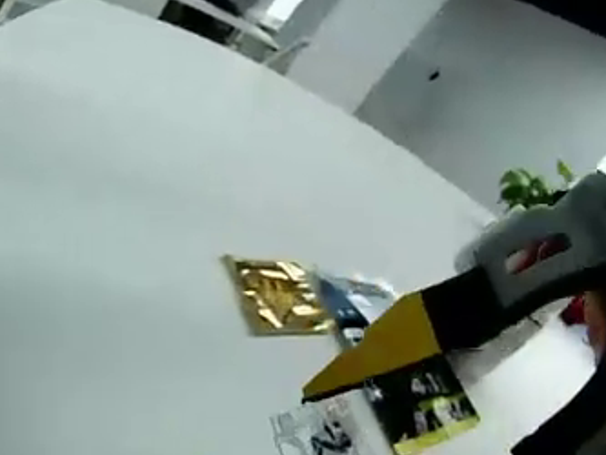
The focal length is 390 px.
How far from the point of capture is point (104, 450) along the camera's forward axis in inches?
4.35

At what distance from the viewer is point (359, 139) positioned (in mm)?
914

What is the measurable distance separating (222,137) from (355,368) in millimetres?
355

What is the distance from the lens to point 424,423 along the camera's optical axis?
22.3 centimetres

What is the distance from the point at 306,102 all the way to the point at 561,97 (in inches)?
100.20

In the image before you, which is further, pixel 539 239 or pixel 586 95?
pixel 586 95

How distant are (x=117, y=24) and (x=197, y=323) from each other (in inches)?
26.99

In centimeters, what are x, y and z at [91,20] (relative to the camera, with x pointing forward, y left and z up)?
(55.2, 37.8, 39.3)

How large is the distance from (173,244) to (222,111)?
1.011 feet

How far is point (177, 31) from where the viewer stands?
2.740 ft

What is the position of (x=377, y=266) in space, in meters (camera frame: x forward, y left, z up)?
(0.380, -0.075, -0.038)

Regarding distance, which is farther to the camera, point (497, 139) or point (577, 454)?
point (497, 139)

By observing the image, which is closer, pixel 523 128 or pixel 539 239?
pixel 539 239

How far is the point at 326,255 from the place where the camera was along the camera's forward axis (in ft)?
1.098

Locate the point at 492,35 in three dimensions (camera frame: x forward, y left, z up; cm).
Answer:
(289.8, -166.9, 182.2)

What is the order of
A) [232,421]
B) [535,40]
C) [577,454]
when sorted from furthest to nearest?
[535,40], [232,421], [577,454]

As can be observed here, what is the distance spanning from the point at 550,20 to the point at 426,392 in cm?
364.3

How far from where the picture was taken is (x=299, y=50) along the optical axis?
2722mm

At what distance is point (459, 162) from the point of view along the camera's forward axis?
9.668 ft

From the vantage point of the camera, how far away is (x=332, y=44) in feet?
9.031

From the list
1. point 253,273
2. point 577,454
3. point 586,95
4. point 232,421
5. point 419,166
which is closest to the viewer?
point 577,454

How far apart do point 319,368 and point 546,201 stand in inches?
40.55

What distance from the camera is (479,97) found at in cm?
289.2
